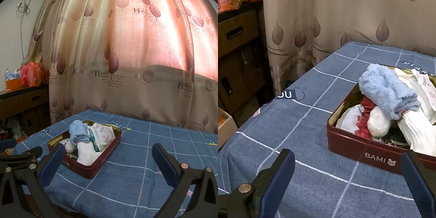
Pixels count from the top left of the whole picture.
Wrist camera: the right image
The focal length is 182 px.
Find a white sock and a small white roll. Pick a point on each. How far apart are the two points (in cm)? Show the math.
White sock: at (421, 134), depth: about 22.9 cm
Small white roll: at (378, 122), depth: about 25.9 cm
Difference in the image plane: about 5.7 cm
Depth difference = 25.9 - 22.9 = 3.0 cm
Straight-line distance = sqrt(difference in the image plane^2 + depth difference^2) = sqrt(5.7^2 + 3.0^2) = 6.4 cm
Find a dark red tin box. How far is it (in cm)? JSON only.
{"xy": [374, 157], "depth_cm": 23.4}
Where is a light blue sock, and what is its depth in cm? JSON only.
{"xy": [386, 92], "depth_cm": 26.0}
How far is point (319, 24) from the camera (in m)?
0.646
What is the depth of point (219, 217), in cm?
5.4
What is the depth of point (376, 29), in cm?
62.7
